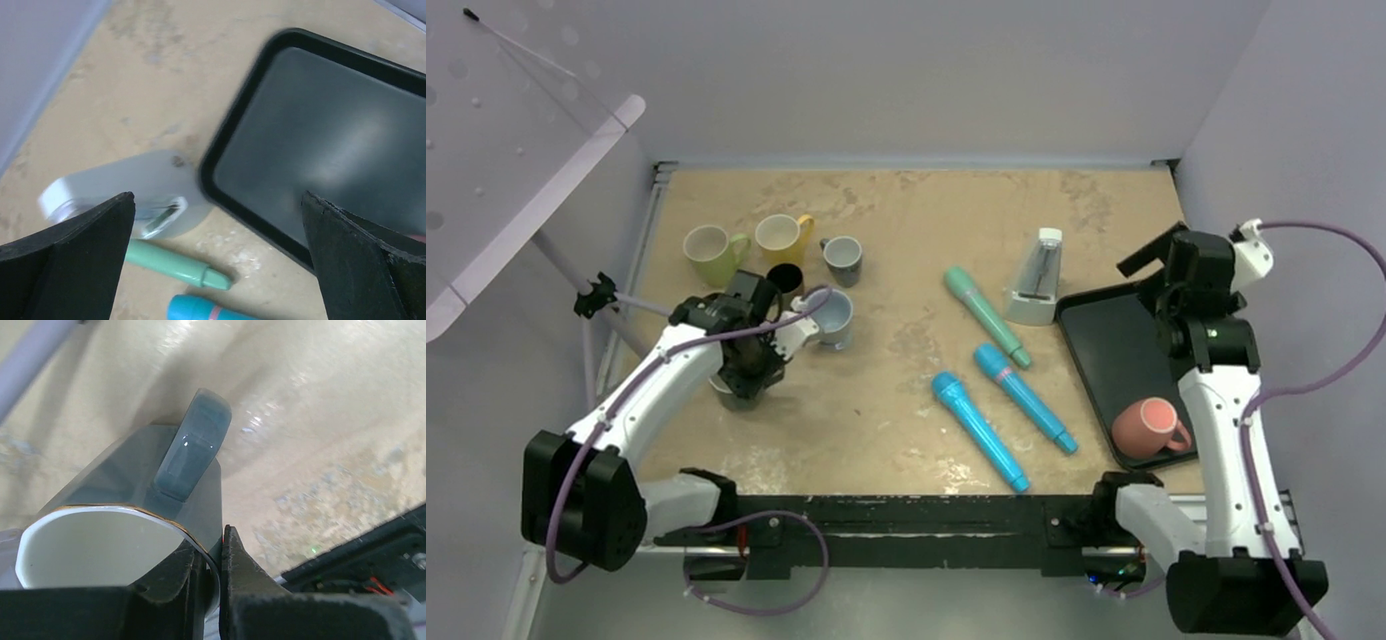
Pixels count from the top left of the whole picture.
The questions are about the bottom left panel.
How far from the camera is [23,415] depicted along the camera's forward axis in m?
0.209

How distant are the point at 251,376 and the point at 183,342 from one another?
0.143 feet

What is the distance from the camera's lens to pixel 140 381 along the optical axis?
183 mm

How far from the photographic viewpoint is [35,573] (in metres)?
0.123

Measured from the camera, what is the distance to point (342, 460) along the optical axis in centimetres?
19.9

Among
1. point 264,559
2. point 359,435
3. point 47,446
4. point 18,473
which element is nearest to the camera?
point 359,435

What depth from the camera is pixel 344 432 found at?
186 mm

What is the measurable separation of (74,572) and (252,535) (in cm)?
15.8

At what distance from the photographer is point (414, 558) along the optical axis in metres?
0.238

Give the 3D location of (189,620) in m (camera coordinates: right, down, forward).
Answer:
(-0.006, 0.033, 0.068)

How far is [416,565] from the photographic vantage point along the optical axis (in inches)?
9.58

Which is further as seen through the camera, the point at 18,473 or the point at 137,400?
the point at 18,473

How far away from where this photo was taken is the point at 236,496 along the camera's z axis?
233 mm

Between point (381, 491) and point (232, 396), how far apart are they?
0.136 metres

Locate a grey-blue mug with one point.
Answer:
[144,470]

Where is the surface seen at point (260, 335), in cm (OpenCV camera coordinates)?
(2.6, -7.9, 15.6)

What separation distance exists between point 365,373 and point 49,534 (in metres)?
0.181

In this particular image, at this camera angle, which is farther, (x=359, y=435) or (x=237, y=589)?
(x=359, y=435)
